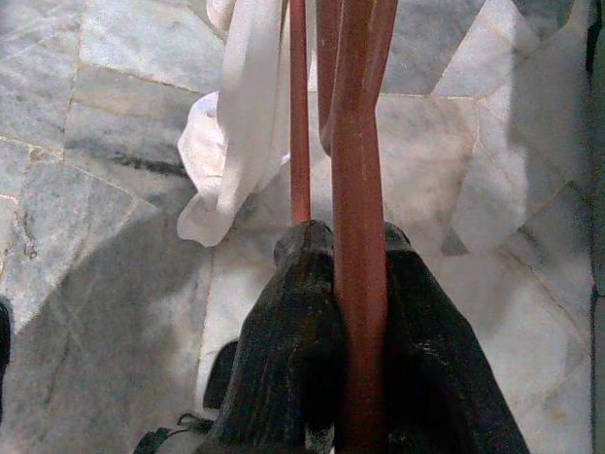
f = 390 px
From the camera's point of view, is point (112, 53) more than 0.38 metres away?
Options: No | Yes
Yes

Where along the depth axis is point (136, 265), counting from the camera?
Options: 1.284 metres | 0.625 metres
0.625 metres

Camera-to-point (148, 272) range?
Options: 1.071 metres | 0.625 metres | 1.833 metres | 3.139 metres
0.625 metres

please estimate depth for point (559, 295)
Options: 0.754 metres | 0.459 metres | 2.033 metres | 1.238 metres
0.754 metres

i need the depth for point (465, 25)
Options: 0.402 metres | 0.796 metres | 1.578 metres
0.796 metres

depth of point (429, 278)
Options: 0.048 metres | 0.067 metres
0.067 metres

please estimate depth for point (56, 162)
Options: 0.377 metres | 0.633 metres
0.633 metres

